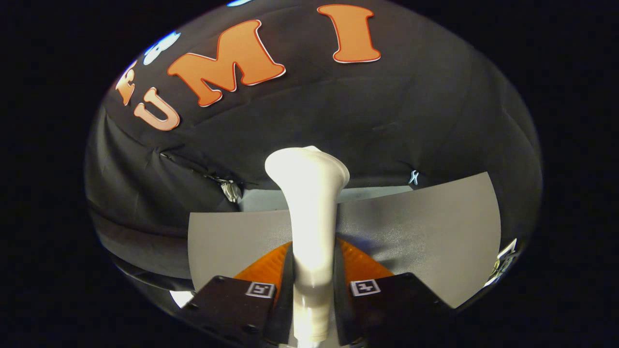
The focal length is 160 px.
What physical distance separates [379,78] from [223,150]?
81.6 centimetres

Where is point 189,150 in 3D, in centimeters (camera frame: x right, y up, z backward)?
(-70.1, 19.3, -68.0)

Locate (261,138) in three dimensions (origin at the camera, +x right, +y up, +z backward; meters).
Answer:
(-0.240, 0.222, -0.683)

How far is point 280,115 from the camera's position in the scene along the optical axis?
1.918 feet

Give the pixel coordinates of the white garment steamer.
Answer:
[309,217]

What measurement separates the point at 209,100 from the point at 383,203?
0.673m

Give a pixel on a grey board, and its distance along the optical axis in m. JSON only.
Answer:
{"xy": [425, 232], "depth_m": 0.143}

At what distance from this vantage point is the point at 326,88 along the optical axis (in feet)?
1.605

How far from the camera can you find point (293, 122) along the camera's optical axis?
0.620m

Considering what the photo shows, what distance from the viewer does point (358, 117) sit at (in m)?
0.608

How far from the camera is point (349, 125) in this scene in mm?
647

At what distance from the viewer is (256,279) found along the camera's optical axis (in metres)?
0.071

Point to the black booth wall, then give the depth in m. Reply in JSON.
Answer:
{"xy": [338, 111], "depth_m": 0.581}

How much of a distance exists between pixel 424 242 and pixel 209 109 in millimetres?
769

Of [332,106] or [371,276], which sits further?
[332,106]

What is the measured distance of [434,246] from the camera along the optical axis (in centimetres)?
13.2

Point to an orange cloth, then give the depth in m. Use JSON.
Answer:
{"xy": [360, 263], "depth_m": 0.090}

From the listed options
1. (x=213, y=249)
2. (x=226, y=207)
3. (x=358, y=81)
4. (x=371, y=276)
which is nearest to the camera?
(x=371, y=276)

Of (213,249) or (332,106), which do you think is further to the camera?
(332,106)

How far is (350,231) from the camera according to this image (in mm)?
165

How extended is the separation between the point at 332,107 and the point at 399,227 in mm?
570
